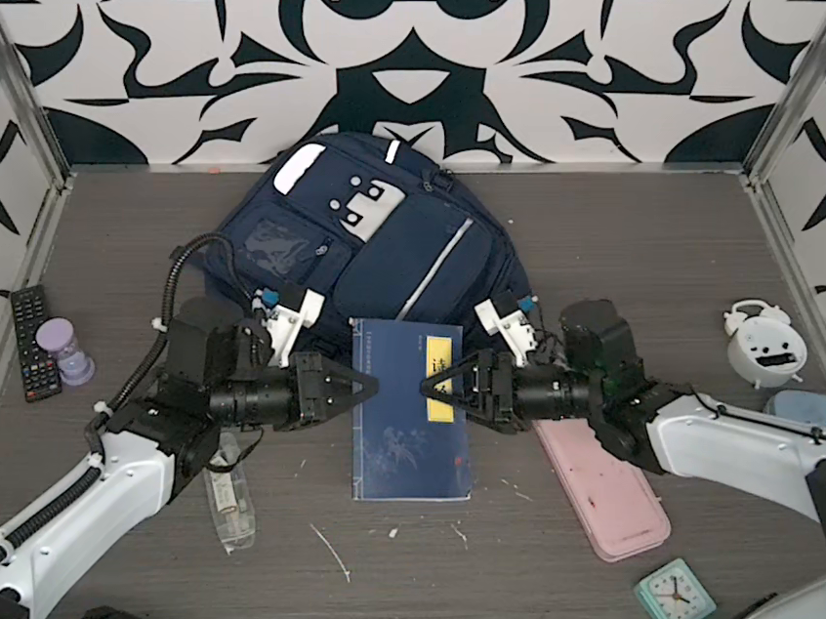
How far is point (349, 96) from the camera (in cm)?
118.0
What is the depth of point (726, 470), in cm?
59.4
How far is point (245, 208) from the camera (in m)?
1.098
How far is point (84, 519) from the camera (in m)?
0.508
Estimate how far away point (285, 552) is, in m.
0.856
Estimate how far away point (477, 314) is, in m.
0.839
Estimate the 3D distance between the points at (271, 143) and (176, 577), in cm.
68.4
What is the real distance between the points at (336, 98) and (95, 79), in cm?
37.4
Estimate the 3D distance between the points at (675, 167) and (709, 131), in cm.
8.4
